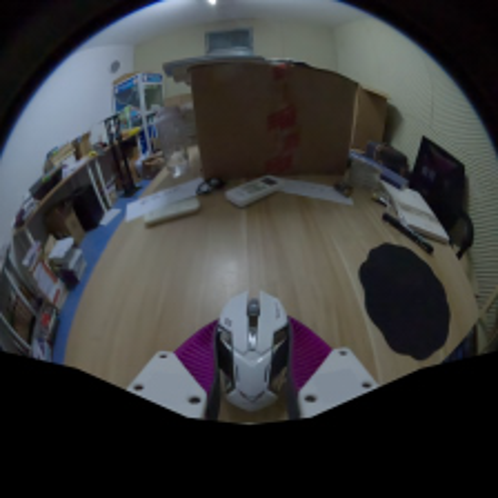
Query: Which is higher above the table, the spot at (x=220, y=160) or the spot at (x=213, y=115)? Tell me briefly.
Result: The spot at (x=213, y=115) is higher.
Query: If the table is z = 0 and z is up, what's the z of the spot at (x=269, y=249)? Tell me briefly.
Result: It's 0.0 cm up.
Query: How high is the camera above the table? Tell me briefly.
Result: It's 20.7 cm up.
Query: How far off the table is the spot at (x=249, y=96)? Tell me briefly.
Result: Its height is 21.5 cm.
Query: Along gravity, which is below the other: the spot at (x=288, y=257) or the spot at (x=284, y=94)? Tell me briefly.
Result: It's the spot at (x=288, y=257).
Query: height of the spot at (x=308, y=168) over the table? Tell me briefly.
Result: Its height is 2.1 cm.
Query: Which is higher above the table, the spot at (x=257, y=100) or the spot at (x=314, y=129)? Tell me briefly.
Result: The spot at (x=257, y=100) is higher.
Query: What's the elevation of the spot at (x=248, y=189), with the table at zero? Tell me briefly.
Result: Its height is 1.7 cm.
